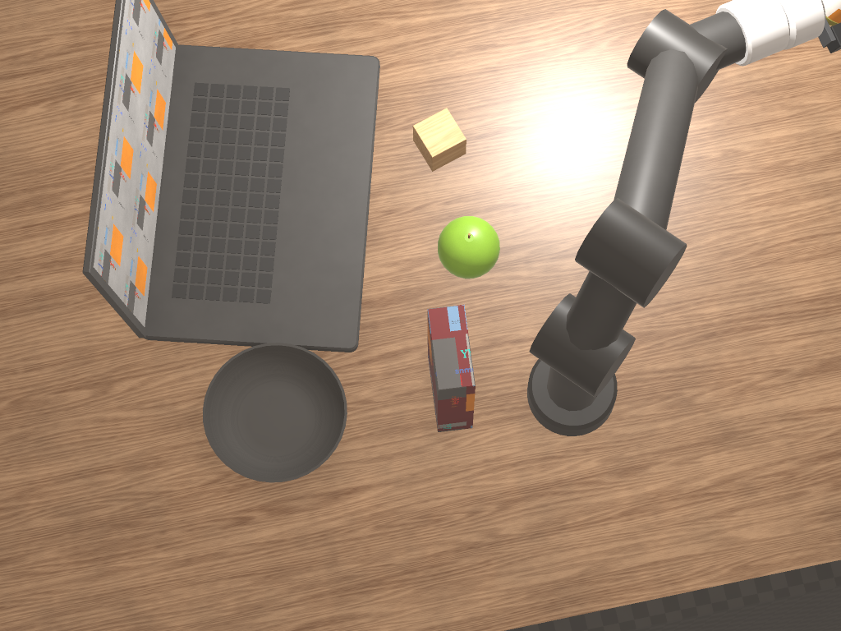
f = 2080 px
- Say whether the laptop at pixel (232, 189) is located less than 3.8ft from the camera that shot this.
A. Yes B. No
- B. No
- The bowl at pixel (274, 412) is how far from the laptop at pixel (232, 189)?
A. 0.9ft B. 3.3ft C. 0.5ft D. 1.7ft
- A. 0.9ft
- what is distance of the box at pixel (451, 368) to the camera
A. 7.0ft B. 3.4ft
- A. 7.0ft
